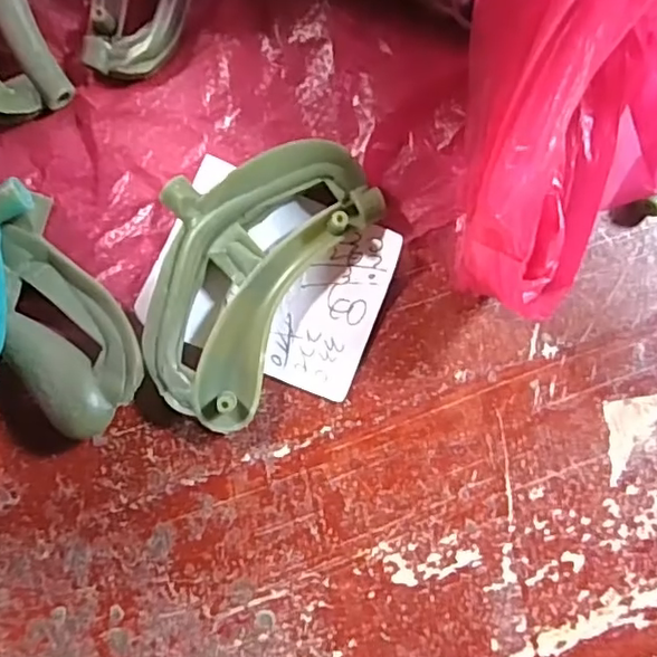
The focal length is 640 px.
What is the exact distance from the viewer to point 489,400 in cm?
14.4

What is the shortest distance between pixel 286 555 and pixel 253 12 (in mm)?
124

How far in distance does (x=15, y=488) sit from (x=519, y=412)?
0.372ft

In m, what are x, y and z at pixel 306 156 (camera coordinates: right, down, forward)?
(-0.005, -0.036, 0.135)

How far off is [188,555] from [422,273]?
0.082 m

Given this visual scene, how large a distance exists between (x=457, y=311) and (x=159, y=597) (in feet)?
0.301

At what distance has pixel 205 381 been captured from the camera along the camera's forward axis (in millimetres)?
138

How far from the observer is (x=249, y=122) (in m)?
0.146

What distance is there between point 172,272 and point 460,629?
10.1 cm

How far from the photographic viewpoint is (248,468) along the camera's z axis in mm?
142

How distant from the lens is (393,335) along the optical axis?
14.5cm

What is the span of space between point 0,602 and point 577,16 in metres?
0.163

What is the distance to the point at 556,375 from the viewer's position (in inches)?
5.71

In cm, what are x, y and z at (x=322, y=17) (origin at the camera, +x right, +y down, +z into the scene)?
(-0.1, -7.0, 14.4)

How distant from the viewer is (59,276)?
137 mm

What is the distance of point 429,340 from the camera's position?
0.145 meters

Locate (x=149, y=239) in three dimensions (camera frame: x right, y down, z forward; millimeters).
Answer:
(-40, -20, 144)

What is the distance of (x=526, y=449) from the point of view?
0.144 metres
